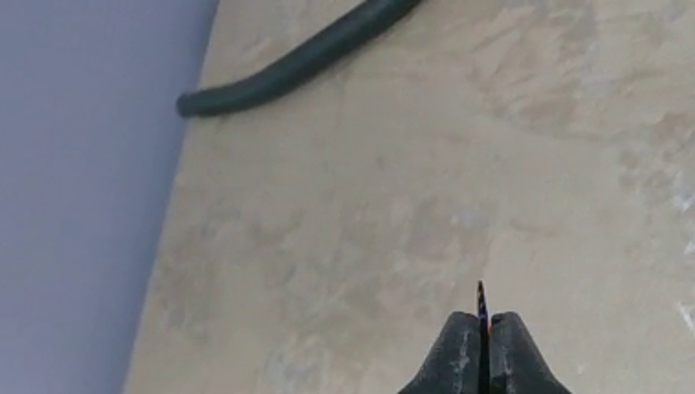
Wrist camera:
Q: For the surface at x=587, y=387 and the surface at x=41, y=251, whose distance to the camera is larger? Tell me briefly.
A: The surface at x=41, y=251 lies farther out.
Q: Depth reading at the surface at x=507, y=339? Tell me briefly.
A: Depth: 12.1 cm.
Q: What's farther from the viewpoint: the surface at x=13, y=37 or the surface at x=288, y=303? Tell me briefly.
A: The surface at x=13, y=37.
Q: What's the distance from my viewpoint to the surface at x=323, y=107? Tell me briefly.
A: Close to 63.2 cm.
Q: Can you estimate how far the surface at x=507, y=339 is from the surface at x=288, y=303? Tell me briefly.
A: About 48.2 cm.
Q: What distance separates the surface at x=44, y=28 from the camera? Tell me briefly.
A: Approximately 76.6 cm.
